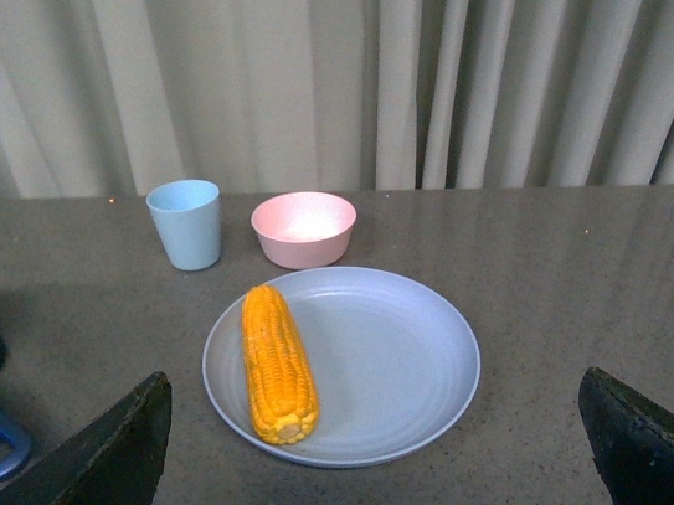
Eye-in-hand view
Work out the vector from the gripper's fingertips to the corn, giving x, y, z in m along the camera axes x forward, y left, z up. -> (0.258, 0.045, -0.044)
